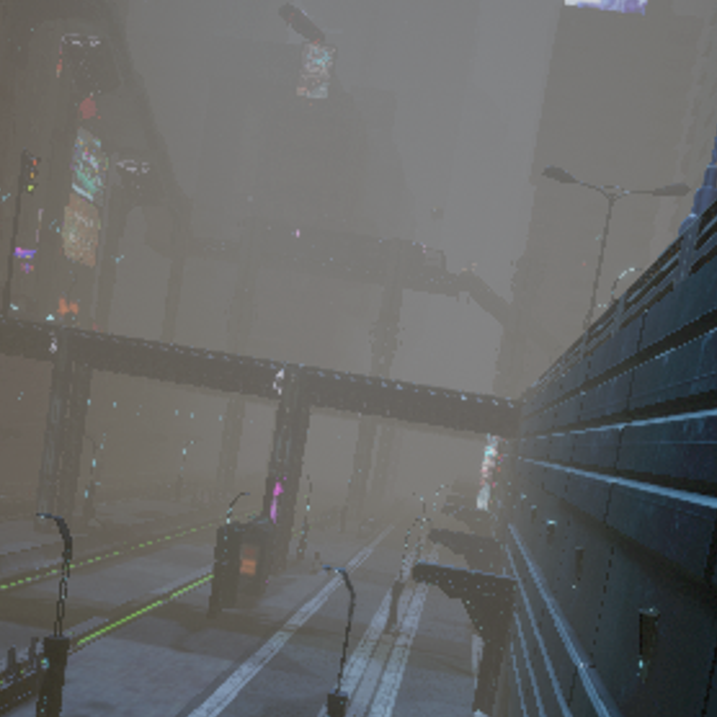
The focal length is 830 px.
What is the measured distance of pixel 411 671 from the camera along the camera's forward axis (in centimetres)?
3116

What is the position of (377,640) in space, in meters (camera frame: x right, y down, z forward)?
(0.86, 12.81, 35.36)

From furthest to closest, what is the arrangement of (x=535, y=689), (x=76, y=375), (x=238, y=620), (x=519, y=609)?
(x=76, y=375), (x=238, y=620), (x=519, y=609), (x=535, y=689)

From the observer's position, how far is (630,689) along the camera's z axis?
33.1 ft

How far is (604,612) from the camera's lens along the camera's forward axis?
12759mm

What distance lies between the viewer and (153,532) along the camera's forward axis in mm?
57165

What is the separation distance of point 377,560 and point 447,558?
30.6ft

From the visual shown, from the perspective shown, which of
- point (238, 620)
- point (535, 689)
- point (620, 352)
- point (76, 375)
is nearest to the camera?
point (620, 352)

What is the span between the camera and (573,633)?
15475 mm

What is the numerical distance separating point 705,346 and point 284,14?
78219 millimetres

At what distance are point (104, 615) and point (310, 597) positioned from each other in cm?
1187

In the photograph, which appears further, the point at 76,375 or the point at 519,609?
the point at 76,375

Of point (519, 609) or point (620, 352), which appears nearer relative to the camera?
point (620, 352)

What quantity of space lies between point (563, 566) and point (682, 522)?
10.4 m

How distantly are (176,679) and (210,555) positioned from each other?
2992cm

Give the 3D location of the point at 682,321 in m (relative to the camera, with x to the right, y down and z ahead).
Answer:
(4.19, -0.39, 10.81)

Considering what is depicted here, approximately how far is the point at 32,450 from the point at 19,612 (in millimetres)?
38876

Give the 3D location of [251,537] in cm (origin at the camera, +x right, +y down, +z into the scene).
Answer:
(-538, 925, 4074)

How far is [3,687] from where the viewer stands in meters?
21.4

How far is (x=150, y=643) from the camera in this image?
97.6 ft

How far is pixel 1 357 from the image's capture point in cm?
6619

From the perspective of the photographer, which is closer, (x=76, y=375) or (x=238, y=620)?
(x=238, y=620)

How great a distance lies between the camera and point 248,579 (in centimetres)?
4056
